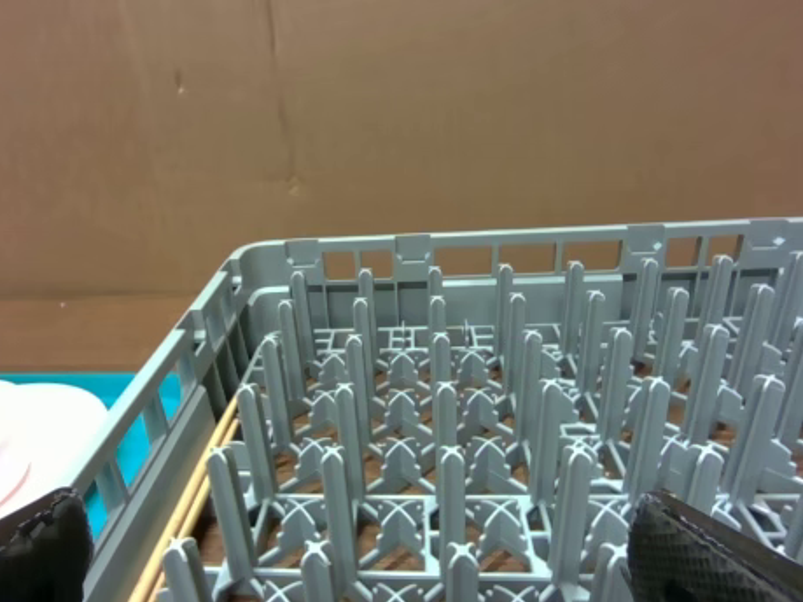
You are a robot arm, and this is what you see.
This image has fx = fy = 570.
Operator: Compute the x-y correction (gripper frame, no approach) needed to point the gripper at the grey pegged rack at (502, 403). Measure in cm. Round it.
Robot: It's 10 centimeters right and 16 centimeters down.
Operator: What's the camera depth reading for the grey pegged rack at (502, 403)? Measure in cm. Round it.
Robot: Depth: 40 centimeters.
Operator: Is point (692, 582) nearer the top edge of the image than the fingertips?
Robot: No.
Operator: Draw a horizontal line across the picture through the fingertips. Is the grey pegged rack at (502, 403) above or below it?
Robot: In the picture, the grey pegged rack at (502, 403) is above the fingertips.
